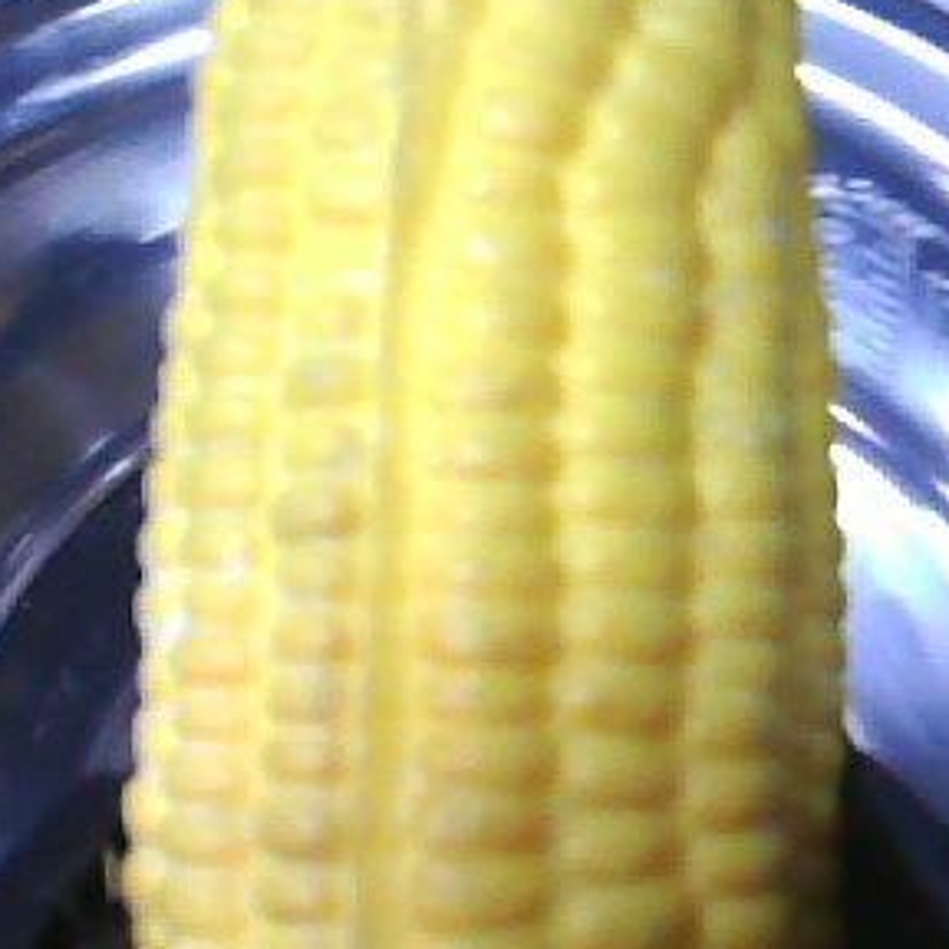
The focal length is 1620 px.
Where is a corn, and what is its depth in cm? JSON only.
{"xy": [479, 808], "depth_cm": 7.8}
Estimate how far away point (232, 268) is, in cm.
9.3
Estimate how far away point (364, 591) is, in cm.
8.2
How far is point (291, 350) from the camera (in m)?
0.09
